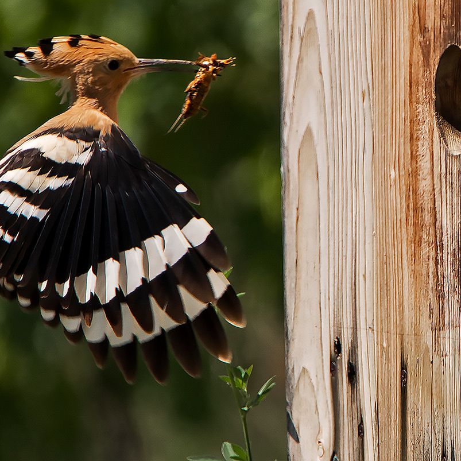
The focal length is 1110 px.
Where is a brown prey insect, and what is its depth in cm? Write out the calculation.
Location: (200, 86)
Endpoints: (174, 130), (216, 54)
Apparent size = √((216 - 174)² + (130 - 54)²) = 87 px
True size ≈ 5.4 cm
Depth = focal length · true size / apparent size = 1110 · 5.4 / 87 = 68.9 cm
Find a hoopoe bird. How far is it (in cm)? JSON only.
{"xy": [81, 233], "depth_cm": 62.9}
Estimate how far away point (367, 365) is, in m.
0.53
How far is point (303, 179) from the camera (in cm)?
54.3
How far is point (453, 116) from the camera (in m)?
0.52
